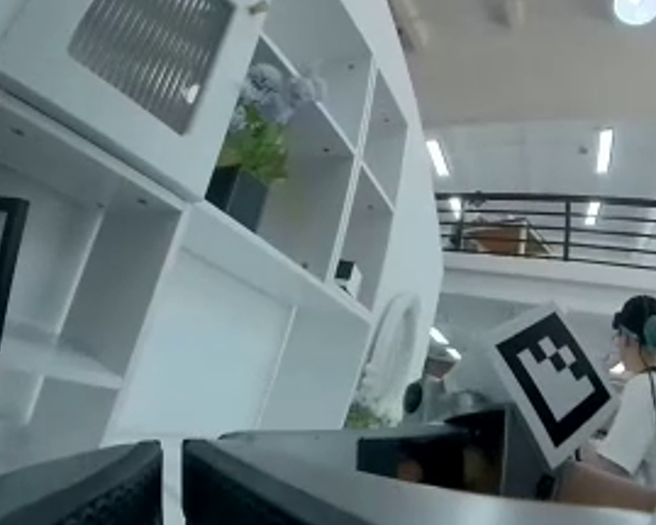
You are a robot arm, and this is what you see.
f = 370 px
Comparing the surface at (x=271, y=413) with the surface at (x=384, y=123), the object at greater depth is the surface at (x=384, y=123).
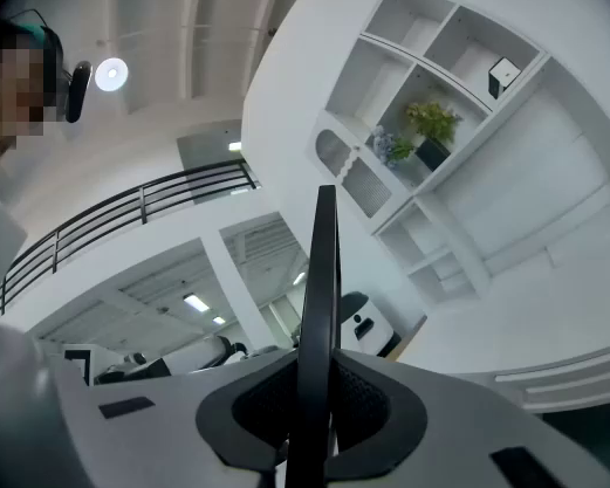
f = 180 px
Comparing the surface at (x=437, y=283) with the surface at (x=164, y=296), the object at greater depth is the surface at (x=164, y=296).
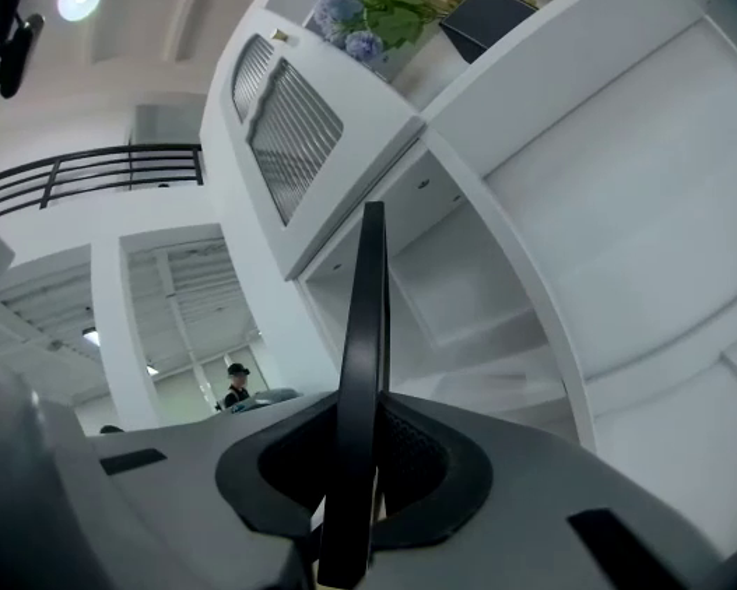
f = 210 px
Comparing the surface at (x=199, y=210) with the surface at (x=452, y=192), the object at greater depth is the surface at (x=199, y=210).
